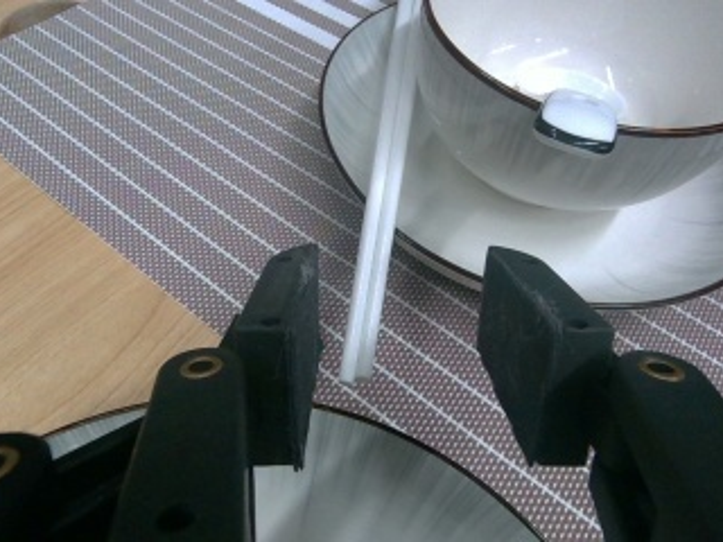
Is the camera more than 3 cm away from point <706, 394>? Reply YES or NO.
YES

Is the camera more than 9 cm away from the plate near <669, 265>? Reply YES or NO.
YES

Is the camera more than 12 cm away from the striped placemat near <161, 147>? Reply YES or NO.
YES

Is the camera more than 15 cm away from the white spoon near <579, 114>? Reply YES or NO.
NO

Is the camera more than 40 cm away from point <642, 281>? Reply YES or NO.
NO

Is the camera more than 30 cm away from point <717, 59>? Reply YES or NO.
NO

